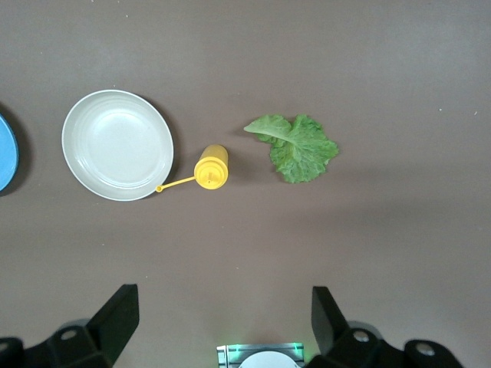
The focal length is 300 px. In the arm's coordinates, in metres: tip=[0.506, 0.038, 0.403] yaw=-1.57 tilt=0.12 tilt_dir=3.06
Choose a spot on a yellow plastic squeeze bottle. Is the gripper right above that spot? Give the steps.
Yellow plastic squeeze bottle: pixel (212, 166)
Spot straight below the gripper: (241, 165)
Gap right in the image ≈ -0.037 m
Gap up in the image ≈ 0.025 m
Image right, in the arm's axes = (cos(yaw), sin(yaw)) = (cos(-1.57), sin(-1.57)) = (0.001, -1.000)
Image up, in the arm's axes = (-sin(yaw), cos(yaw)) = (1.000, 0.001)
Move = gap right × image right + gap up × image up = -0.037 × (0.001, -1.000) + 0.025 × (1.000, 0.001) = (0.025, 0.037) m
Target = tip + move = (0.506, 0.038) + (0.025, 0.037) = (0.531, 0.075) m
Distance to move = √(0.025² + 0.037²) = 0.045 m
Lined up (within 0.02 m)? 0.045 ≥ 0.02, so no
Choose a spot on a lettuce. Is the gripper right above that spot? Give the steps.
Lettuce: pixel (301, 153)
Spot straight below the gripper: (241, 165)
Gap right in the image ≈ 0.107 m
Gap up in the image ≈ 0.025 m
Image right, in the arm's axes = (cos(yaw), sin(yaw)) = (cos(-1.57), sin(-1.57)) = (0.001, -1.000)
Image up, in the arm's axes = (-sin(yaw), cos(yaw)) = (1.000, 0.001)
Move = gap right × image right + gap up × image up = 0.107 × (0.001, -1.000) + 0.025 × (1.000, 0.001) = (0.025, -0.107) m
Target = tip + move = (0.506, 0.038) + (0.025, -0.107) = (0.531, -0.069) m
Distance to move = √(0.025² + (-0.107)²) = 0.110 m
Lined up (within 0.02 m)? 0.110 ≥ 0.02, so no
